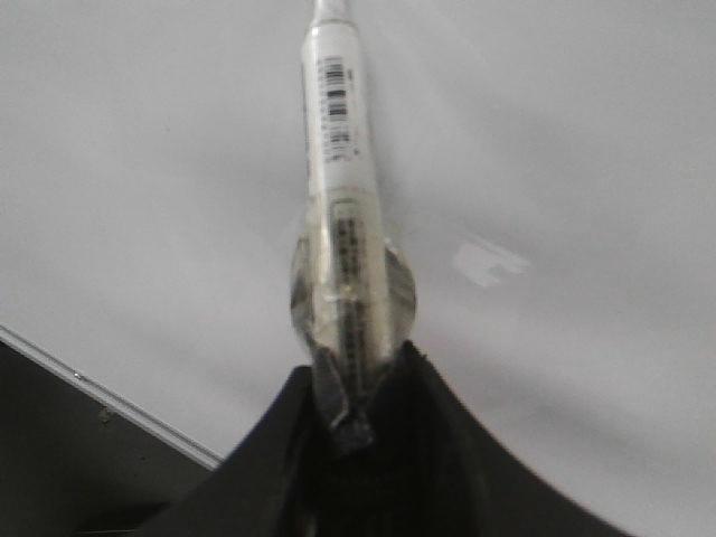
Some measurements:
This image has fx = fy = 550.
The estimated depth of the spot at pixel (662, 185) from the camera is 127 mm.
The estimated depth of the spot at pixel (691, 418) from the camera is 159 mm.
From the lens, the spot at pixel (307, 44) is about 133 mm away.
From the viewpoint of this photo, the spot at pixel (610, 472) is 186 mm away.
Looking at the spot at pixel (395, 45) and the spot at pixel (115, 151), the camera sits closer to the spot at pixel (395, 45).
